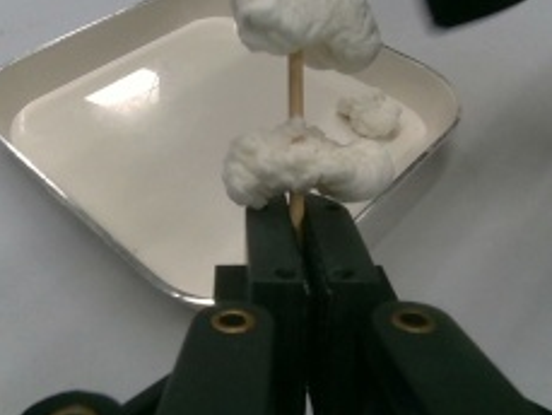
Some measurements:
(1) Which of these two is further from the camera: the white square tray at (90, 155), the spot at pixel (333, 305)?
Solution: white square tray at (90, 155)
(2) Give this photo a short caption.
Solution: Gripper holding a stick with fluffy white pieces
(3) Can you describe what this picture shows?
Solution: A black gripper holds a thin wooden stick with lumpy white pieces on it, above a cream tray with a metallic rim that has another white piece in it.
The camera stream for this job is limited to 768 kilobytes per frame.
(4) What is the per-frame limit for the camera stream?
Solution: The limit is 768 kilobytes per frame.
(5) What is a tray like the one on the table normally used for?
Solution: Holding or carrying items
